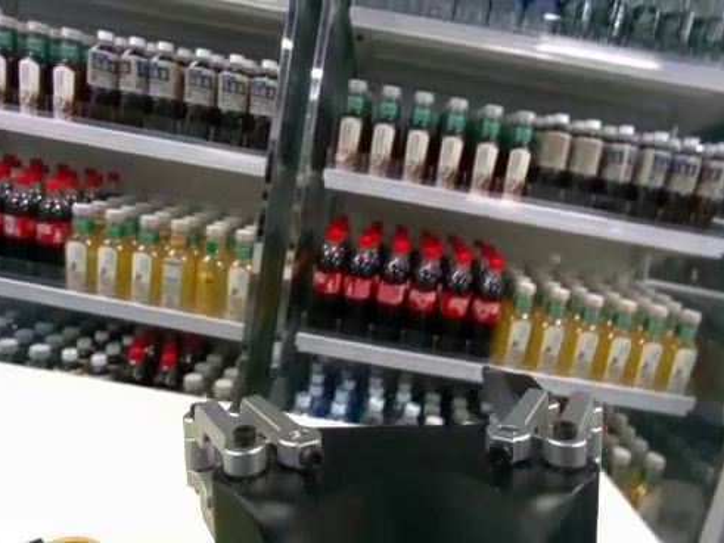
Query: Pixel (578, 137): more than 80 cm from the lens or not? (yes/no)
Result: yes
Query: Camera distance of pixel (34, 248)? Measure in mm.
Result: Approximately 1098 mm.
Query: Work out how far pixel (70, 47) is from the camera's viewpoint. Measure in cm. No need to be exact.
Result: Somewhere near 104 cm.
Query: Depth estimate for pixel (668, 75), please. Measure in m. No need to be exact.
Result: I'd estimate 1.00 m.
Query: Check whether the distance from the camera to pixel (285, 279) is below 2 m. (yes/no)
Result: yes
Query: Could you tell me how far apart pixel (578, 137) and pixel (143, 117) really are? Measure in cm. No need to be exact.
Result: ~93 cm
